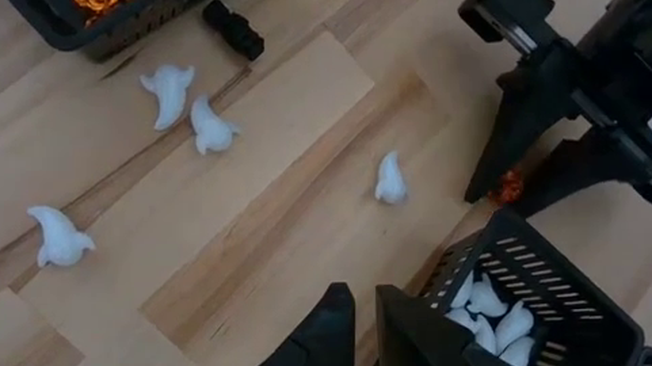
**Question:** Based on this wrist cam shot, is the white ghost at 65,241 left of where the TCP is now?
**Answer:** yes

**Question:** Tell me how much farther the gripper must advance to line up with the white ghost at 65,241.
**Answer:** approximately 3 inches

